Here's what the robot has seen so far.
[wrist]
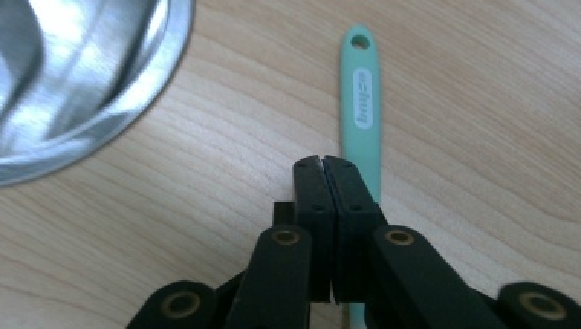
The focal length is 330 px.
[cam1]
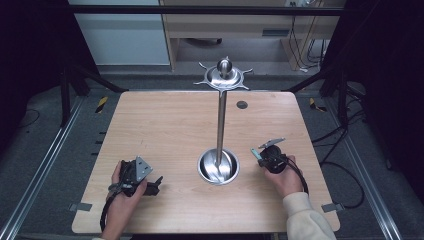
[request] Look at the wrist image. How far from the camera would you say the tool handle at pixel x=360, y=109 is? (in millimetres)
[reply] 124 millimeters
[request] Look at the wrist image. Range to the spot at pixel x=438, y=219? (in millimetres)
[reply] 121 millimeters
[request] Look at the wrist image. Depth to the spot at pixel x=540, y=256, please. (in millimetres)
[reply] 119 millimeters
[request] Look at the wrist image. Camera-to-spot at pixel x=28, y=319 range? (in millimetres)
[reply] 108 millimeters
